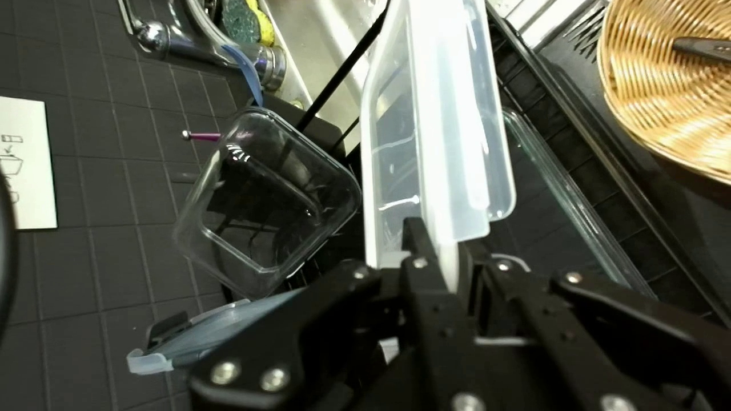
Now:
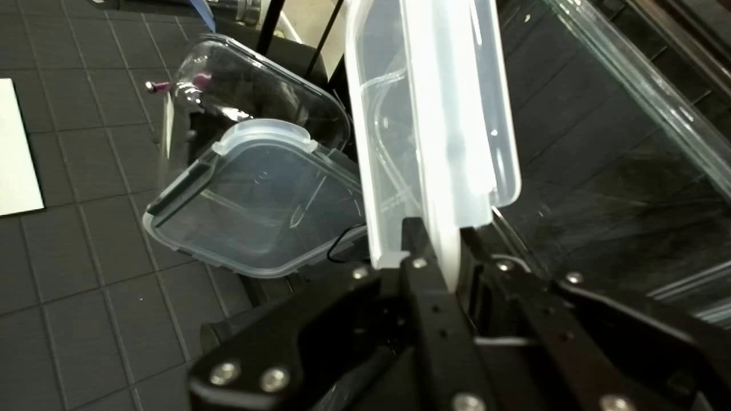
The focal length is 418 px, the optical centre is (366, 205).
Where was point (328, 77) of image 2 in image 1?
[346, 153]
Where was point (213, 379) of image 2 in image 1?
on the gripper
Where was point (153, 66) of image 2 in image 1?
[173, 109]
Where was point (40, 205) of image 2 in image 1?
[53, 225]
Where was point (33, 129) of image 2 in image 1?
[57, 152]
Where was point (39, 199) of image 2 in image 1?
[53, 218]
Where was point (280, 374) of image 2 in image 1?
on the gripper
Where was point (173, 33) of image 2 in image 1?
[193, 83]
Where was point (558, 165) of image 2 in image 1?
[533, 261]
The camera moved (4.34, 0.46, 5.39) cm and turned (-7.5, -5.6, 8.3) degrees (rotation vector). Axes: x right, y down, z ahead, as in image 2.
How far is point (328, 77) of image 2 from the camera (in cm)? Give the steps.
Match in image 1: (346, 153)
Lens distortion: small
With the camera's turn undone = (346, 153) rotated by (7.5, 5.6, -8.3) degrees = (375, 97)
Disparity in x = 375 - 328 = 47 px
Pixels from centre = 375 - 366 = 9 px
Depth = (focal length · move right - pixels from centre · move ahead) / disparity = (418 · 4.34 - 9 · 5.39) / 47 = (1814.12 - 48.51) / 47 = 1765.61 / 47 = 37.6 cm
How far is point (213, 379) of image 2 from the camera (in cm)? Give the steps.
Match in image 1: it moves with the camera, so can't triangulate
Depth by eye ≈ 8.0 cm
